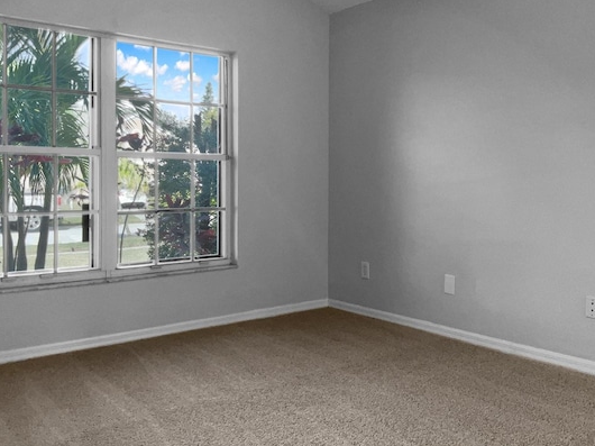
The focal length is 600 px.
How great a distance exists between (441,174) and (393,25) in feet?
3.90

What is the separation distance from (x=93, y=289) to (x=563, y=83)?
3.13 m

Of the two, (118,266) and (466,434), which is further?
(118,266)

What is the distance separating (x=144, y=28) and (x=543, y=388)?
3.26 meters

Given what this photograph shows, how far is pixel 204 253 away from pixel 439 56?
7.19 ft

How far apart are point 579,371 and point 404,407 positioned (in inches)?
47.5

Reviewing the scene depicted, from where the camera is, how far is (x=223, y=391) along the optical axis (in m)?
3.09

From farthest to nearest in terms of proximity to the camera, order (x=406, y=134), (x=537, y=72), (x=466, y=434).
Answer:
(x=406, y=134), (x=537, y=72), (x=466, y=434)

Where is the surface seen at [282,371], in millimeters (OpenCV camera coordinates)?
(-85, 834, 3412)

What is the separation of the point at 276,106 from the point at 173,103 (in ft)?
2.75

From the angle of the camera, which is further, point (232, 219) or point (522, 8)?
point (232, 219)

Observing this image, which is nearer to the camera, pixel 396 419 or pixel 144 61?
pixel 396 419

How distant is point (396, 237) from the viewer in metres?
4.51

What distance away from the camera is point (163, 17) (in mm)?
4065

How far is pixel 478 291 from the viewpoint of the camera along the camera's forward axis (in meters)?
3.95

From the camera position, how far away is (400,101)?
441cm

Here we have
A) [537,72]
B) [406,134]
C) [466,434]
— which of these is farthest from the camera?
[406,134]

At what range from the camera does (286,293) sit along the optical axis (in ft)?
15.9

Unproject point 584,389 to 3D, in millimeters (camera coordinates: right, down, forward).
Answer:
(1474, 854, 3085)

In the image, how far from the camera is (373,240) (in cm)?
469

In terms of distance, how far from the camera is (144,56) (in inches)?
162

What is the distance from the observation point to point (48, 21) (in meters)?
3.63

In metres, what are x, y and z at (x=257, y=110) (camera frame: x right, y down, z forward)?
(-0.30, -0.86, 4.58)
